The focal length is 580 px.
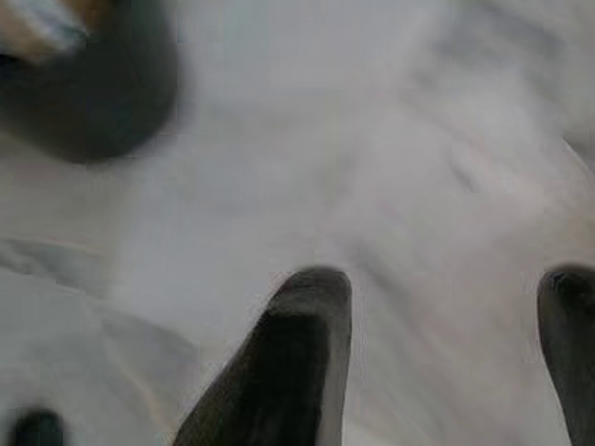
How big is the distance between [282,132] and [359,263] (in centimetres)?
21.8

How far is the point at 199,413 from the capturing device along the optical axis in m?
0.062

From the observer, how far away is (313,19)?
33.64 inches

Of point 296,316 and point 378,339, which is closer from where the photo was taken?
point 296,316

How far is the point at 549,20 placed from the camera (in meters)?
0.838

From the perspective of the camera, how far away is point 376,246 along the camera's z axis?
760 millimetres

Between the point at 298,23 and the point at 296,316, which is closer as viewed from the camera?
the point at 296,316

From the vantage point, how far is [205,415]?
0.061 meters

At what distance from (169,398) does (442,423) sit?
1.098 ft

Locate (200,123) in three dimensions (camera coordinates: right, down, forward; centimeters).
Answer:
(-13.4, -13.8, 83.8)

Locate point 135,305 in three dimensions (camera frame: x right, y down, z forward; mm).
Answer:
(-201, 103, 744)

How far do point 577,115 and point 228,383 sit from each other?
882mm

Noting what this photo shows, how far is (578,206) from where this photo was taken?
80.7 centimetres

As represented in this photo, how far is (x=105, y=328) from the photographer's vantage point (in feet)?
2.412

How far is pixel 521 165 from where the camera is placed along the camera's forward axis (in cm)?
81.0

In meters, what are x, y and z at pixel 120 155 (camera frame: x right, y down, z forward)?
(-0.240, -0.092, 0.828)

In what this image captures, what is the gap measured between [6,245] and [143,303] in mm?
202

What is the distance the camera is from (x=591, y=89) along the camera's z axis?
826mm

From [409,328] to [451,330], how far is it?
55 mm

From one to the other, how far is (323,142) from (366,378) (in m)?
0.325
